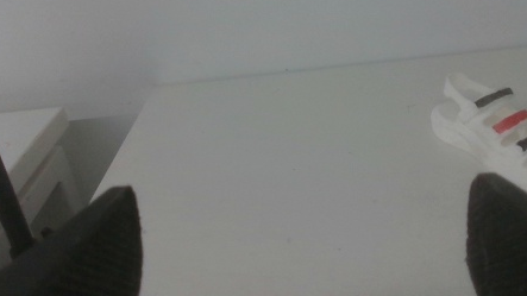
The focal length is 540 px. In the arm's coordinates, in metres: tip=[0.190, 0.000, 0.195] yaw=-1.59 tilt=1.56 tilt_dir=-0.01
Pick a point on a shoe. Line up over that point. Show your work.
Shoe: pixel (504, 130)
Going straight down, the gripper lands: below the picture
Gap right in the picture ≈ 0.143 m
Gap up in the picture ≈ 0.270 m
Picture right, in the arm's axes = (cos(yaw), sin(yaw)) = (cos(-1.59), sin(-1.59)) = (-0.019, -1.000)
Picture up, in the arm's axes = (-sin(yaw), cos(yaw)) = (1.000, -0.019)
Move = gap right × picture right + gap up × picture up = 0.143 × (-0.019, -1.000) + 0.270 × (1.000, -0.019) = (0.267, -0.148) m
New position = tip + move = (0.190, 0.000) + (0.267, -0.148) = (0.457, -0.148) m
Length of the move = √(0.267² + (-0.148)²) = 0.305 m
Lined up before moving (within 0.02 m)? 0.305 ≥ 0.02, so no
